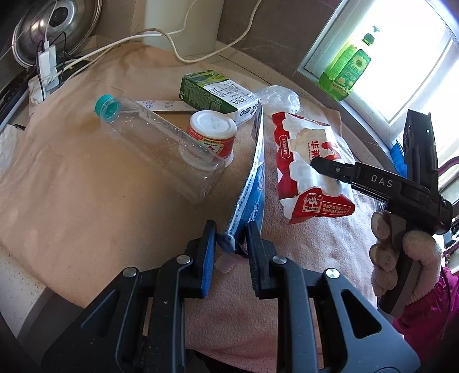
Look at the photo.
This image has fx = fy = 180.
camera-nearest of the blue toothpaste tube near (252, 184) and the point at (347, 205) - The blue toothpaste tube near (252, 184)
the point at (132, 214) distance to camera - 0.153 m
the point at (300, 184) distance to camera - 0.160 m
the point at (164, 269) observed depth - 0.068 m
